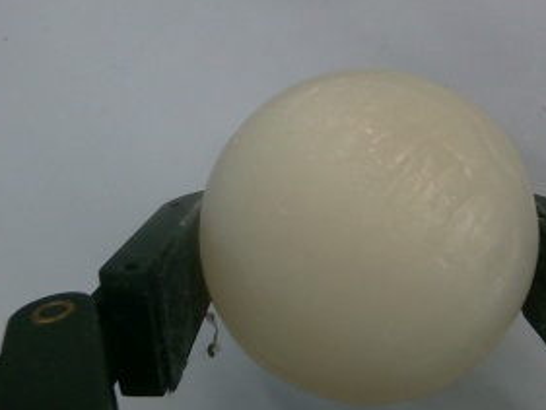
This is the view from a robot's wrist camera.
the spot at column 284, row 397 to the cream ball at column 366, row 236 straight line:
7.6 cm.
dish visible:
Nope.
